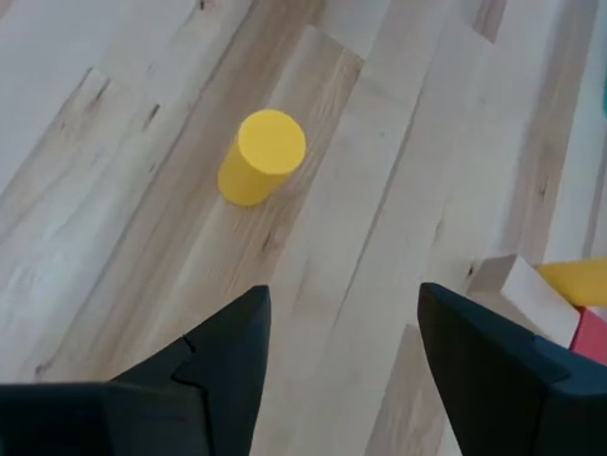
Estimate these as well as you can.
If your gaze crosses the photo side to side and lands on the yellow cylinder located at 267,150 earlier than the red block located at 593,340, which edge is it heading toward, right or left?
right

Tap the red block located at 593,340 on its left side, camera view. Does the red block located at 593,340 end up farther or closer, relative to the yellow cylinder located at 267,150?
farther

Using screen coordinates where y increases downward, is the dy needed to move a cursor from the red block located at 593,340 to the yellow cylinder located at 267,150 negative or positive?
negative

